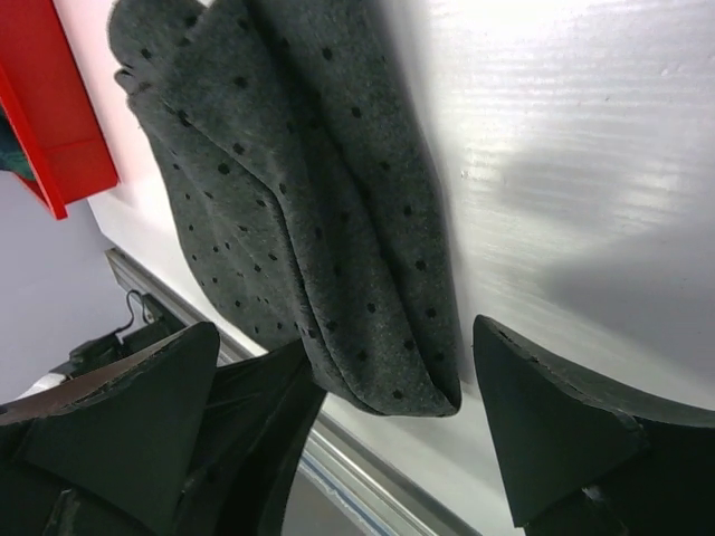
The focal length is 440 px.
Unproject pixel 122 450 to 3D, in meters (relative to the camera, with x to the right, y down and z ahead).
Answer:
(-0.049, 0.037, 0.089)

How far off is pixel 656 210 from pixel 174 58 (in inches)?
6.35

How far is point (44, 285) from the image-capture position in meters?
0.74

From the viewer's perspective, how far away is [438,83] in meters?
0.15

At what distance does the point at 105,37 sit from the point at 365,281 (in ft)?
1.12

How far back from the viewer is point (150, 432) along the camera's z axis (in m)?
0.10

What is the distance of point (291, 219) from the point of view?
0.17 metres

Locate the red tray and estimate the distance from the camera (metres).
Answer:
(50, 101), 0.441 metres

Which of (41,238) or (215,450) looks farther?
(41,238)

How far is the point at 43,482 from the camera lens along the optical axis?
0.07 metres

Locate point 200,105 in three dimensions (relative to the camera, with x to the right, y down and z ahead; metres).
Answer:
(-0.058, -0.060, 0.159)

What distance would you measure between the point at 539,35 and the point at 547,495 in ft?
0.38

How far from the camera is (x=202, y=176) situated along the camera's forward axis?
0.625 ft

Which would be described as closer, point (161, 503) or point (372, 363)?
point (161, 503)

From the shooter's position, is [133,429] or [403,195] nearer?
[133,429]

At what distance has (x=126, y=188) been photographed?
0.51 meters

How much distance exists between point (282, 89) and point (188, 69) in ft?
0.11

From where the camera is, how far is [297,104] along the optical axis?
0.17 metres

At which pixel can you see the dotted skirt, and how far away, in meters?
[335,223], 0.174 meters
